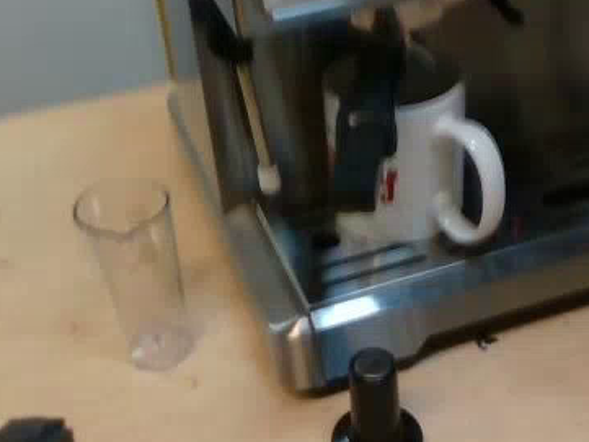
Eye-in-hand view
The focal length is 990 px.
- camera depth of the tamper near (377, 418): 19.6 inches
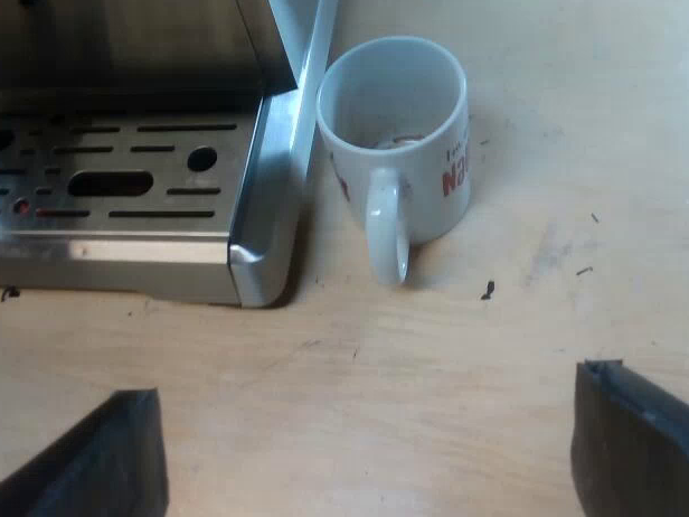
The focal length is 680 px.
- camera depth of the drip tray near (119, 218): 16.0 inches
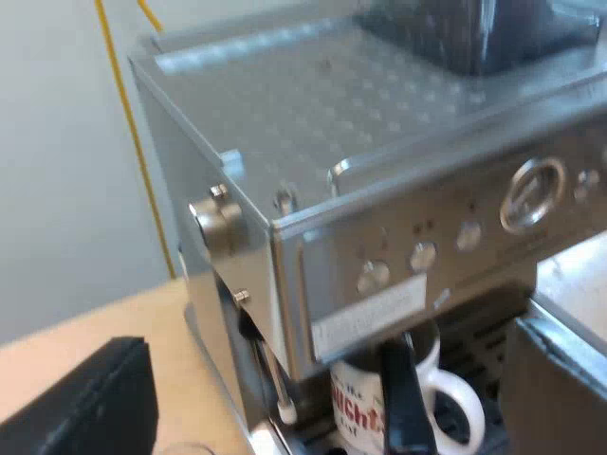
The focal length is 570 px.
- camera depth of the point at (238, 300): 13.2 inches
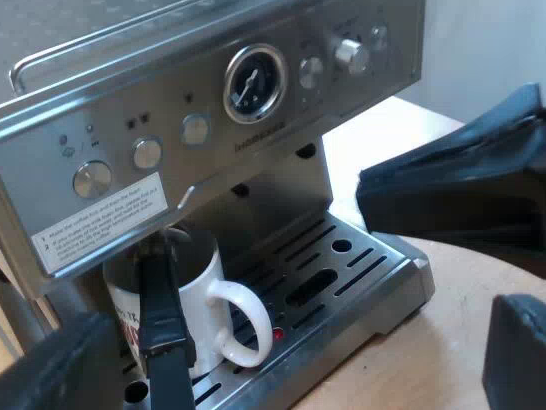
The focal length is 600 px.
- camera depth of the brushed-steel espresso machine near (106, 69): 10.7 inches
